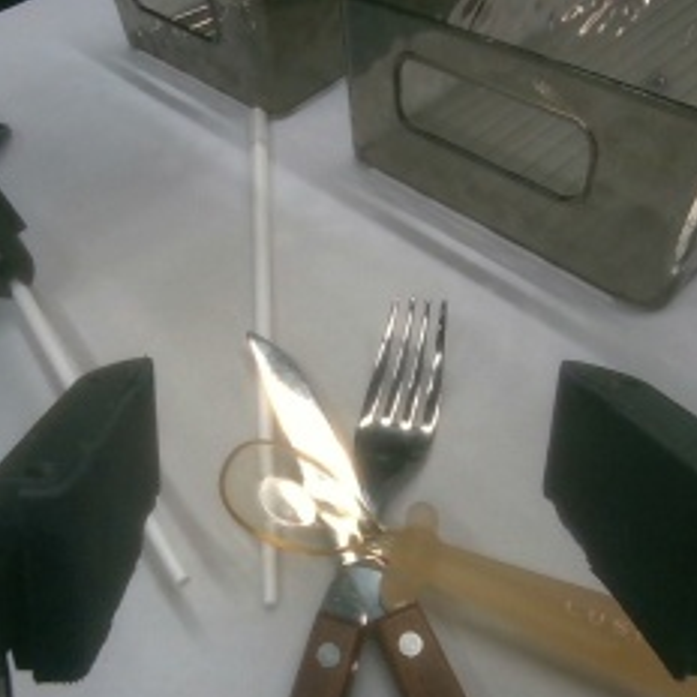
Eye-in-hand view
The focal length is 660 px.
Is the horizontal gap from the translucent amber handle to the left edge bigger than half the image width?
yes

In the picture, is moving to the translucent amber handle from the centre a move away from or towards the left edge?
away from

